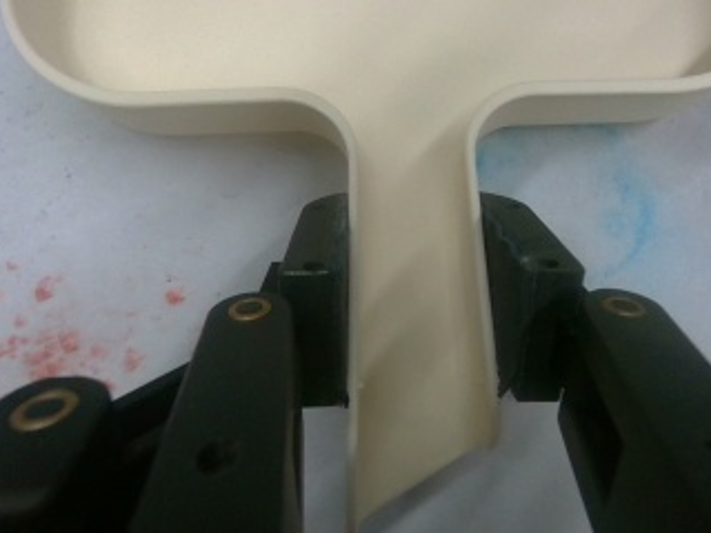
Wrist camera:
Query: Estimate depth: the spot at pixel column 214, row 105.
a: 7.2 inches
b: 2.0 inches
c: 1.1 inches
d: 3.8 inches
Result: d: 3.8 inches
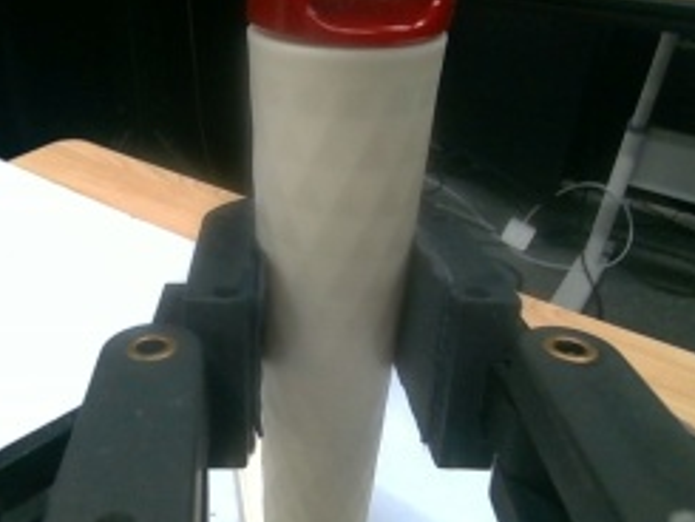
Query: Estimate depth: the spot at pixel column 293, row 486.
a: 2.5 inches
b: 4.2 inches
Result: b: 4.2 inches
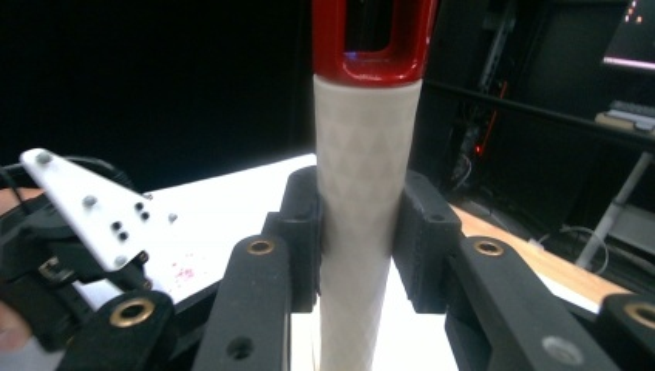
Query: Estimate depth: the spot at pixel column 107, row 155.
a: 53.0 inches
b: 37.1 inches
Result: b: 37.1 inches
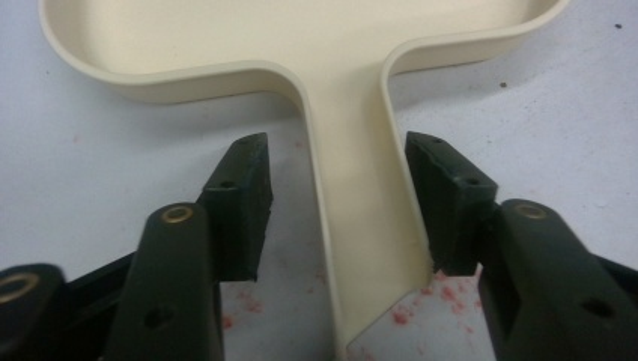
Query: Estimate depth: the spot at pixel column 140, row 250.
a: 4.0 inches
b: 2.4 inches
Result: b: 2.4 inches
